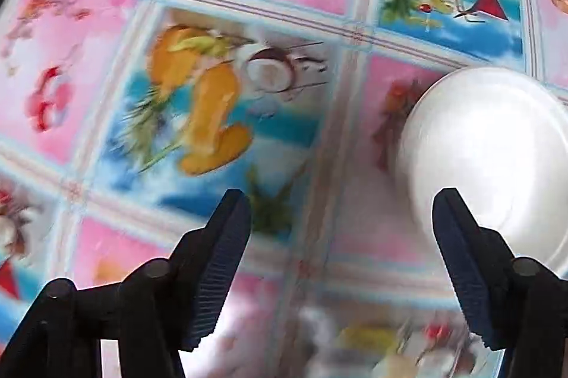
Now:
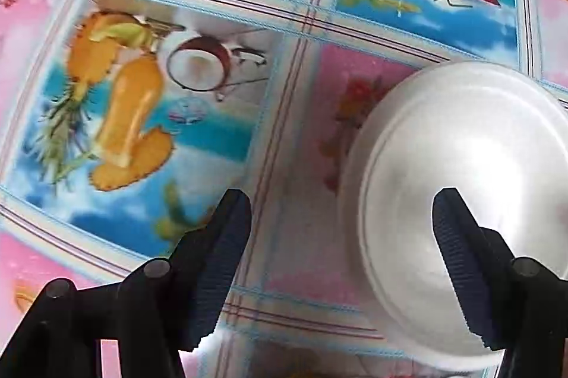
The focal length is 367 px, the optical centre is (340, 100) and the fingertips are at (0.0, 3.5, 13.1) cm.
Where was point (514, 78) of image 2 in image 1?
[522, 83]
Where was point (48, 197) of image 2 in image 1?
[135, 184]
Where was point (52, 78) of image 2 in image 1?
[135, 82]
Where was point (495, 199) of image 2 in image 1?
[507, 183]
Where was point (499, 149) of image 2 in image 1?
[511, 136]
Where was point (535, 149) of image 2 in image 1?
[541, 142]
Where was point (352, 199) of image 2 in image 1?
[399, 179]
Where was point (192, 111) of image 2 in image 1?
[265, 109]
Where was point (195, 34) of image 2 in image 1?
[264, 46]
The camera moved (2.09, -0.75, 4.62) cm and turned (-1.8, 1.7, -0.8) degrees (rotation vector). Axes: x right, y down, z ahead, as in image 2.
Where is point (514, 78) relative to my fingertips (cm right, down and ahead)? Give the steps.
In image 1: (522, 83)
Lens distortion: too large to triangulate
Depth by eye ≈ 15.2 cm
Right of the camera ≈ 7.9 cm
Down from the camera ≈ -1.0 cm
Offset = (right, down, depth) − fingertips = (7.9, -1.0, 15.2) − (0.0, 3.5, 13.1) = (7.9, -4.5, 2.1) cm
Would the fingertips close on that exact spot? no
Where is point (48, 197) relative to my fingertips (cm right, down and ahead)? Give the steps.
In image 1: (135, 184)
Lens distortion: too large to triangulate
Depth by eye ≈ 13.3 cm
Right of the camera ≈ -14.4 cm
Down from the camera ≈ 4.8 cm
Offset = (right, down, depth) − fingertips = (-14.4, 4.8, 13.3) − (0.0, 3.5, 13.1) = (-14.4, 1.3, 0.2) cm
Would the fingertips close on that exact spot? no
